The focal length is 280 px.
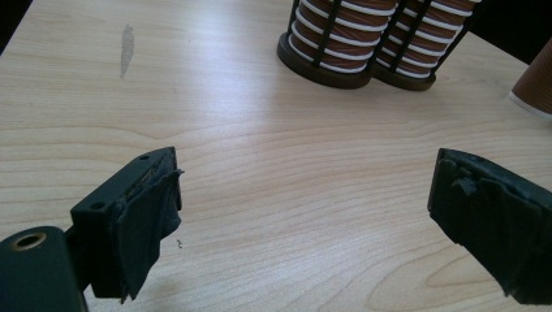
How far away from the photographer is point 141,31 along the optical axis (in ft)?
0.843

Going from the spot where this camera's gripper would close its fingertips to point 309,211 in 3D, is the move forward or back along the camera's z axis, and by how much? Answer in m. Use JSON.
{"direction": "forward", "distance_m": 0.044}

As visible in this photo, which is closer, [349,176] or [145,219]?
[145,219]

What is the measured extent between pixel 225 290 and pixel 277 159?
87mm

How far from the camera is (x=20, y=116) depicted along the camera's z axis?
15.4cm

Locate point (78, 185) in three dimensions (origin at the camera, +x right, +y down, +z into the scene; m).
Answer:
(-0.094, 0.014, 0.134)

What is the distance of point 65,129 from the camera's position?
156 millimetres

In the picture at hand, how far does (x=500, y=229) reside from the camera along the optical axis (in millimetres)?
70

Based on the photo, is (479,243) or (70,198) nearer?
(479,243)

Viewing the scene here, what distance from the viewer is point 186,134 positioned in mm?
177

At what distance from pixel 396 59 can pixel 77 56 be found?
0.295 m

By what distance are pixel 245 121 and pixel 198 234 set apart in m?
0.094

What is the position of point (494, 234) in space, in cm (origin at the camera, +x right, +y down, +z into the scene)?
(5.6, 2.0, 7.2)

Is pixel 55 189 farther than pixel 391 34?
No

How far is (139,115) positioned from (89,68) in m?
0.063

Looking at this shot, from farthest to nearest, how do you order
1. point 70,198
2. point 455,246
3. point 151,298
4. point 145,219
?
point 455,246, point 70,198, point 151,298, point 145,219

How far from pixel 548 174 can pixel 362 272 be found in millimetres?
246

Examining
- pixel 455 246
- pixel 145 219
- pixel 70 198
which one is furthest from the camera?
pixel 455 246

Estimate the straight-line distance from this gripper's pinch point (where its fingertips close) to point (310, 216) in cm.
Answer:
5.0

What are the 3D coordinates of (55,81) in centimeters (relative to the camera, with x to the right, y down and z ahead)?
(-14.3, -4.9, 18.1)

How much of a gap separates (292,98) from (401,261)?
15.0 centimetres

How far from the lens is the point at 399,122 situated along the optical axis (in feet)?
0.845

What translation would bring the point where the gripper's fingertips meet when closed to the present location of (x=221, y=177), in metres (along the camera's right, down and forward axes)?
(-0.040, 0.005, 0.046)

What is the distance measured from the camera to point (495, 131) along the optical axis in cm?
29.8

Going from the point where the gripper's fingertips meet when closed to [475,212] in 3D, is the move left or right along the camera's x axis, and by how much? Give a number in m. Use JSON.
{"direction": "right", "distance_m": 0.045}

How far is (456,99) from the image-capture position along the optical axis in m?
0.336

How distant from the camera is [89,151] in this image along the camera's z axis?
0.149 meters
